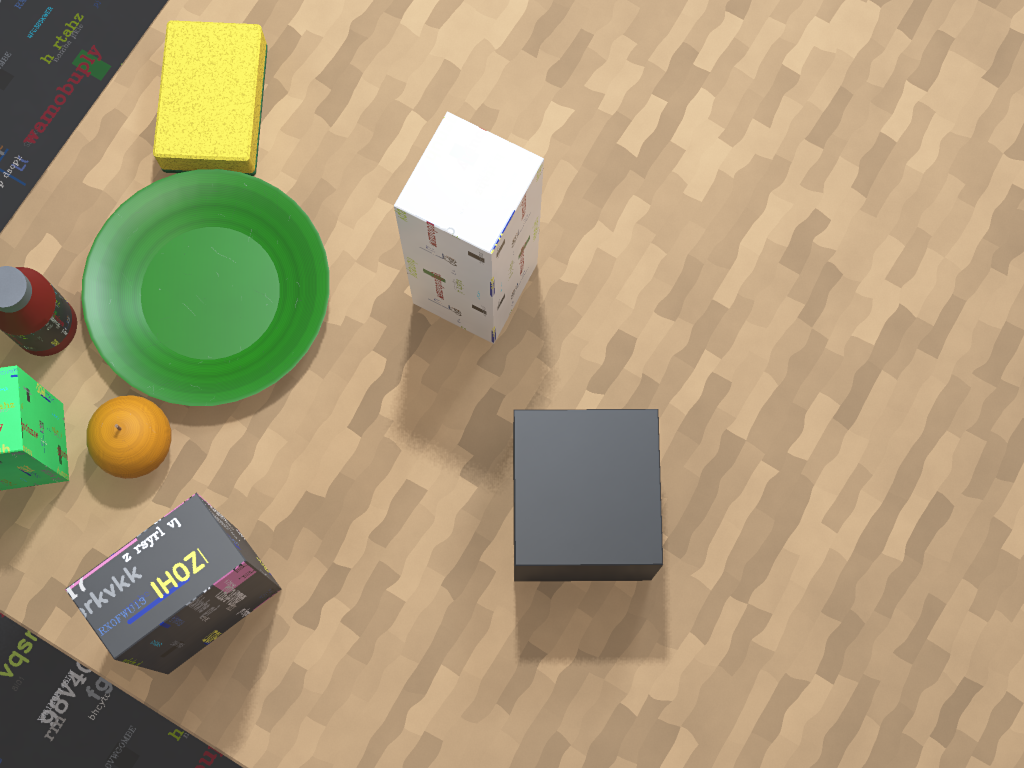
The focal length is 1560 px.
From the image, estimate how long the sponge near (210, 97) really is. In inches, please. Roughly is fine. Answer in JSON.
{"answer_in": 5}
What does the sponge near (210, 97) measure across (inches)? Roughly is fine. Answer in JSON.
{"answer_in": 3}
Please report the distance between the lens and the box near (471, 226). In inches, please. Roughly is fine. Answer in JSON.
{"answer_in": 38}
